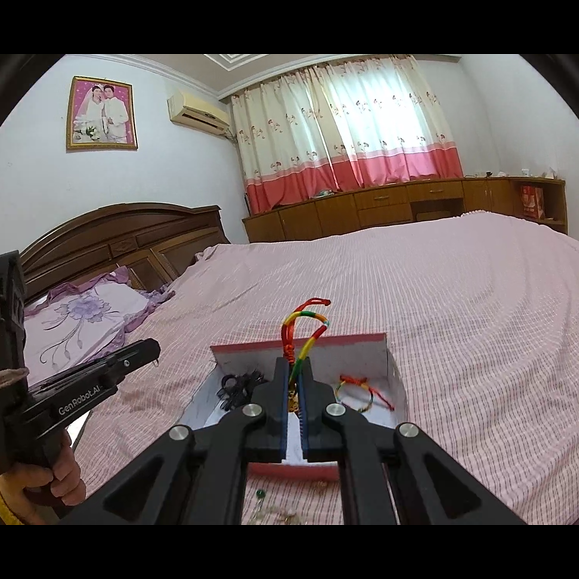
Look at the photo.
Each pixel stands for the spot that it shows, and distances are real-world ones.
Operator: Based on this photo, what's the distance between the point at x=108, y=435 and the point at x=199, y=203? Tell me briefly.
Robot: Looks like 1.84 metres.
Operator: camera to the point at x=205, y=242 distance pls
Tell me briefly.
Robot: It's roughly 1.60 metres from the lens.
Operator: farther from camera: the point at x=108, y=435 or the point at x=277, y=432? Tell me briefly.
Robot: The point at x=108, y=435 is the more distant one.
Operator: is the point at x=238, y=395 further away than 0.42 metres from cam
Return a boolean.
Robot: false
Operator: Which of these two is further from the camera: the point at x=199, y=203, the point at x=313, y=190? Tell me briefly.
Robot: The point at x=313, y=190 is the farther one.
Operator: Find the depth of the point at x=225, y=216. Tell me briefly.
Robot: Its depth is about 2.12 metres.
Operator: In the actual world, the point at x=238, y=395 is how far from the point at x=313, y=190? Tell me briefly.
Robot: Estimated: 2.34 metres.
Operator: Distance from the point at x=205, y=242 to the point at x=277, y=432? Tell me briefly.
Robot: Estimated: 1.69 metres.
